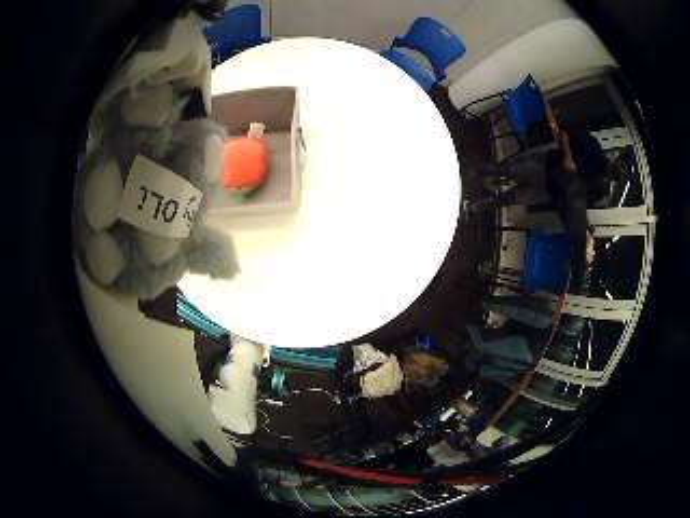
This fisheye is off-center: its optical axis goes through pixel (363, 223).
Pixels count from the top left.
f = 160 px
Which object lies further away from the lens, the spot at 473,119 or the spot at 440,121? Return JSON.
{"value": "spot at 473,119"}

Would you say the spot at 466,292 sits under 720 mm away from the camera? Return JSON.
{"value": false}

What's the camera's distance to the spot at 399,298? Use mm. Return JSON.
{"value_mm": 459}

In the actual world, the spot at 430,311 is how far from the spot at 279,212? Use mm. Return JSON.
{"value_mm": 1598}

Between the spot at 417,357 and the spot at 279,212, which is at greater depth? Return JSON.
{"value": "spot at 417,357"}

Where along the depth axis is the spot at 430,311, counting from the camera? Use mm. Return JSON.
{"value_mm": 1364}

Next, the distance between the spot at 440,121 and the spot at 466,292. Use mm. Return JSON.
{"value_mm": 1821}

